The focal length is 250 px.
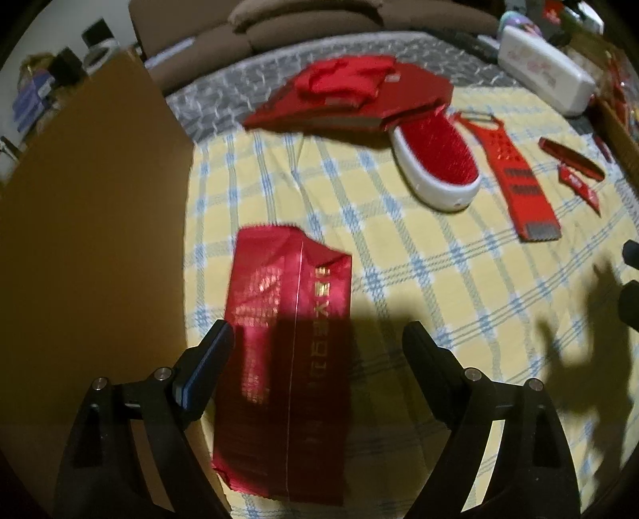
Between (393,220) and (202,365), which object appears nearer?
(202,365)

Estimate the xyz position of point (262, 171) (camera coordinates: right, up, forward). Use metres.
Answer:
(-0.044, 0.070, 0.187)

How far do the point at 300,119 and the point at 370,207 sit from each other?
96 mm

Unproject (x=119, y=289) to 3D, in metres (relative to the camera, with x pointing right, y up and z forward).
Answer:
(-0.097, -0.015, 0.091)

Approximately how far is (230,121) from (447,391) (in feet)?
0.98

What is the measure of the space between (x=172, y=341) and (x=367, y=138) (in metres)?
0.21

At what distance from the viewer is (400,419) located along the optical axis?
105mm

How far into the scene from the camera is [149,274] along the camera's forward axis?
0.396ft

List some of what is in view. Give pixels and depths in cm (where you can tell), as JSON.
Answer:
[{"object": "brown cardboard box", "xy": [92, 220]}, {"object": "yellow checked cloth", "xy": [399, 280], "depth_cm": 13.8}, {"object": "red foil packet", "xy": [288, 319], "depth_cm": 12.8}]

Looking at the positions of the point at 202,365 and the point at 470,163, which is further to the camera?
the point at 470,163

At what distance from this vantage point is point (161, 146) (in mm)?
156

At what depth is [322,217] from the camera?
16.1 cm

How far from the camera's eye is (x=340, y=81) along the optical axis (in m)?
0.16

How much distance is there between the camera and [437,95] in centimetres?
14.8

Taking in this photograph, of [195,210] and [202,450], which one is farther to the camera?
[195,210]

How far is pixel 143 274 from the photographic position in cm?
11.5

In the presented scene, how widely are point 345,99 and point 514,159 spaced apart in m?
0.16

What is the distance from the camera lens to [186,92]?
1.034ft
